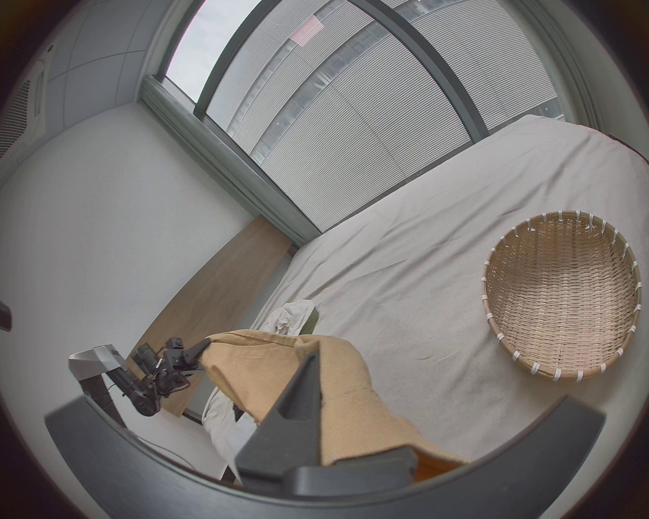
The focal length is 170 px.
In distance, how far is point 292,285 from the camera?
1054 mm

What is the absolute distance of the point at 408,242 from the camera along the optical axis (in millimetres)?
557

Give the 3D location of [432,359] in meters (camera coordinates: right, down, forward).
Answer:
(0.197, 0.180, 0.259)

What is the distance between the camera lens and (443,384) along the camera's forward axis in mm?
212

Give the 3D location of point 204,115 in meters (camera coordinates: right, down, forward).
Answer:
(-1.084, -1.315, 1.111)

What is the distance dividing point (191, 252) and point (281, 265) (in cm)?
71.4

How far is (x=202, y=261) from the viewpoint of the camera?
1055 millimetres

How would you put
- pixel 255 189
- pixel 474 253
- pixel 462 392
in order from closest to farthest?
pixel 462 392, pixel 474 253, pixel 255 189

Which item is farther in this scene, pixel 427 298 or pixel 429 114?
pixel 429 114

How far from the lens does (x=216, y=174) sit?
1.284 meters

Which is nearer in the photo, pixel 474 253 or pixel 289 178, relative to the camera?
pixel 474 253

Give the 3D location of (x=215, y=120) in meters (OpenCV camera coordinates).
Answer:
(-0.967, -1.243, 1.150)

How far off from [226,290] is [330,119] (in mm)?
1309

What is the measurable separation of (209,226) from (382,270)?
1.270 meters

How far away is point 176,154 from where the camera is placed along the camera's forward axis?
1.122m

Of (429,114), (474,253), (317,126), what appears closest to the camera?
(474,253)

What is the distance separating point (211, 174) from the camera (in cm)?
130.6

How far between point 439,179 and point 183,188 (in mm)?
1737

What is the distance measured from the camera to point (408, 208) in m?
0.714

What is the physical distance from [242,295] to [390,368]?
103.3 cm

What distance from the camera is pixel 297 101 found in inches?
36.88

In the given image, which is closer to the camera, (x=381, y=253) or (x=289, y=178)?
(x=381, y=253)

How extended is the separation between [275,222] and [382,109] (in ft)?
3.819
